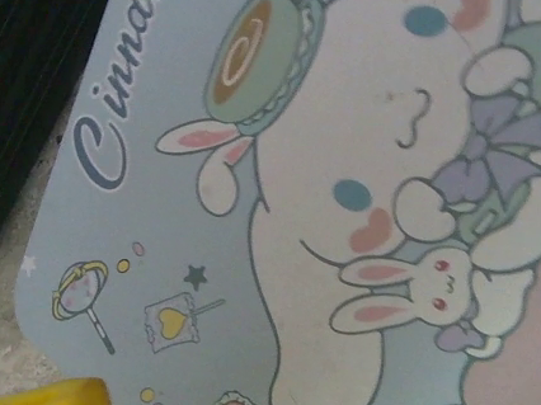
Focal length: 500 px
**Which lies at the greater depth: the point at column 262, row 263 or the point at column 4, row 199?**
the point at column 4, row 199

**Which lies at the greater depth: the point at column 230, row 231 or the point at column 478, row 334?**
the point at column 230, row 231

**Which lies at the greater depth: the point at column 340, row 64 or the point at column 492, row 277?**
the point at column 340, row 64

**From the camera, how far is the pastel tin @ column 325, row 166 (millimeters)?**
95mm

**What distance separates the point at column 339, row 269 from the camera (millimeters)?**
91mm

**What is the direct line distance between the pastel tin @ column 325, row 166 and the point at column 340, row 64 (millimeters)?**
20mm

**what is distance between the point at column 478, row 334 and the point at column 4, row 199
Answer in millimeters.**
247mm

